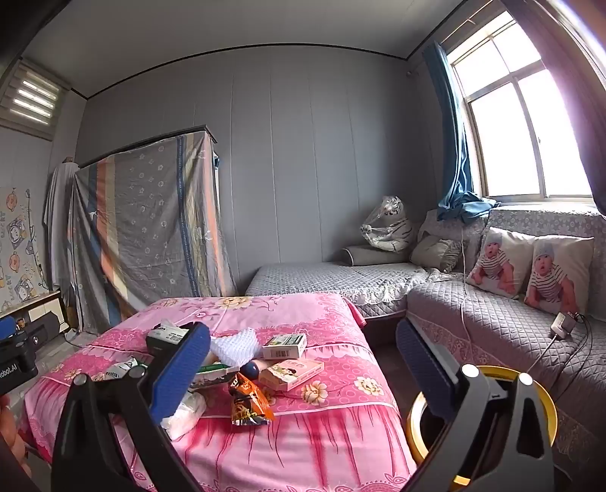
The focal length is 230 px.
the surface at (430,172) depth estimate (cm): 220
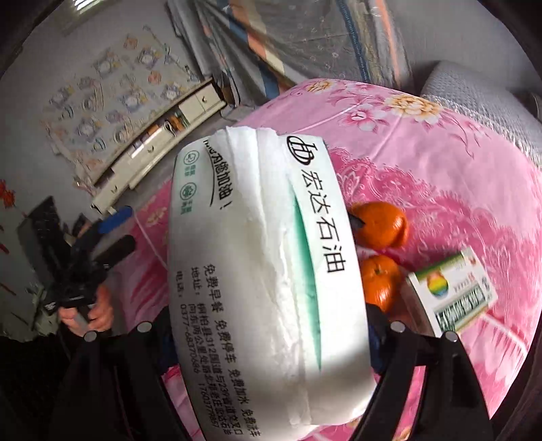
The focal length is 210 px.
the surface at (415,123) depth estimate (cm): 27
